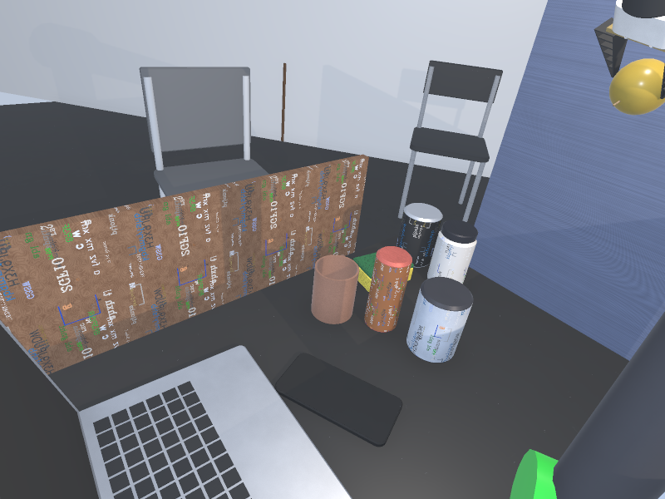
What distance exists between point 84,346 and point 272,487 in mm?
489

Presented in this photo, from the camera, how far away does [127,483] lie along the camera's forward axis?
0.415 meters

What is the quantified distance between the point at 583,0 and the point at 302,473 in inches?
39.57

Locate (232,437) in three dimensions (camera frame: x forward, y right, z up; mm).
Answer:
(469, -114, -214)

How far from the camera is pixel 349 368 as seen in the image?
0.585 metres

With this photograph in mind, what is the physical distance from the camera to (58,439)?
36.8cm

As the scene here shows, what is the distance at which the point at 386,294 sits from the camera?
1.989 feet

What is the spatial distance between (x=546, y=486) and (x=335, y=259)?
422 mm

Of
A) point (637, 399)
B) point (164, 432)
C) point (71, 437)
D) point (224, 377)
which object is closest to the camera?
point (637, 399)

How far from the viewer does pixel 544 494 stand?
31.2 centimetres

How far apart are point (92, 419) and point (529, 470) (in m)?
0.457

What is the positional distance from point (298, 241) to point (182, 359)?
44.6cm

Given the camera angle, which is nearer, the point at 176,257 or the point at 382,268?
the point at 382,268

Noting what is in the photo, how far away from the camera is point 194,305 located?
84.7 centimetres

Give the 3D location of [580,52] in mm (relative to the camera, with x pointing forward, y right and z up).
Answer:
(866, 523, 415)

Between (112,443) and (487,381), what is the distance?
484 millimetres

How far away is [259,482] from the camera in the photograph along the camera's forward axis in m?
0.429

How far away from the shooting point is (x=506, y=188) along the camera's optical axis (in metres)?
1.079

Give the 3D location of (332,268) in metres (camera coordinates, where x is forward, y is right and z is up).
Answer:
(0.678, 0.001, -0.031)

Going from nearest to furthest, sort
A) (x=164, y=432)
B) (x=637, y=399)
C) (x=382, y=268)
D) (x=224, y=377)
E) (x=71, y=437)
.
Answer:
(x=637, y=399) < (x=71, y=437) < (x=164, y=432) < (x=224, y=377) < (x=382, y=268)

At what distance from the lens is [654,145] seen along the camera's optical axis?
81.6cm

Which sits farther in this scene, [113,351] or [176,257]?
[176,257]
